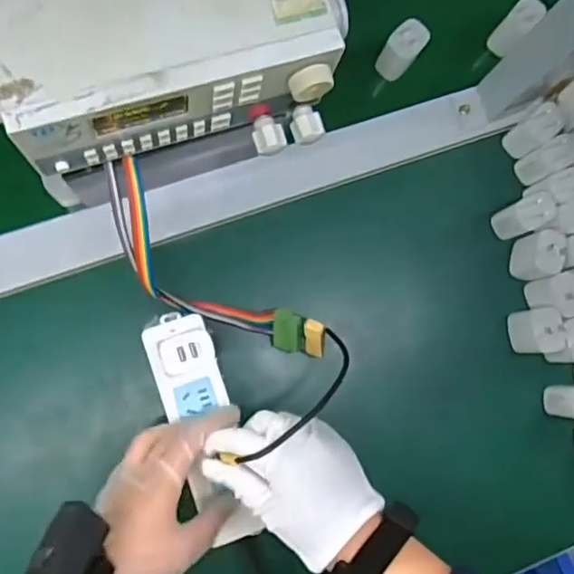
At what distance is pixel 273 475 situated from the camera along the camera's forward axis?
0.415 meters

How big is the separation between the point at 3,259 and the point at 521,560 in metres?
0.537

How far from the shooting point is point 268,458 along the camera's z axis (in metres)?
0.418

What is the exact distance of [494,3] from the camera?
65.3 cm

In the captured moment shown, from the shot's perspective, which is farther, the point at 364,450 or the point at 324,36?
the point at 364,450

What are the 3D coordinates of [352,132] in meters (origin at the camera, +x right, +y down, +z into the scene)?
(0.066, -0.156, 0.614)

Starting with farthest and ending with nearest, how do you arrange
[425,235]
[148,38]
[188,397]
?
1. [425,235]
2. [188,397]
3. [148,38]

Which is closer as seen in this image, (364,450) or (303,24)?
(303,24)

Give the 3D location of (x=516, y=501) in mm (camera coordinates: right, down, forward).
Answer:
(211, 197, 557)

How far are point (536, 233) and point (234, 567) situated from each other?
42.0 centimetres

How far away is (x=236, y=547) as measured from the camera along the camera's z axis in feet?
1.885

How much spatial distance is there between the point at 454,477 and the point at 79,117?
0.437m

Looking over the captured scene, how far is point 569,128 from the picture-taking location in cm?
57.9

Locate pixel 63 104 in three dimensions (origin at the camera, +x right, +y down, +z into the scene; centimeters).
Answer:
(-13.1, -10.7, 35.7)

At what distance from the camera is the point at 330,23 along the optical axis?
39.0 centimetres

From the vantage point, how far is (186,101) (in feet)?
1.303

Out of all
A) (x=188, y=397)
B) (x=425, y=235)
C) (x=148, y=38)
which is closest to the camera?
(x=148, y=38)

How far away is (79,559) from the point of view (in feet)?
1.207

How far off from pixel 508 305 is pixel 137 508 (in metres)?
0.391

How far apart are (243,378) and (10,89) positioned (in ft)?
1.002

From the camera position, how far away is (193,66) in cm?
37.6

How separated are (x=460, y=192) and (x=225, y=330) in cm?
27.1

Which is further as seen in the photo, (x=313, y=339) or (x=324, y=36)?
(x=313, y=339)
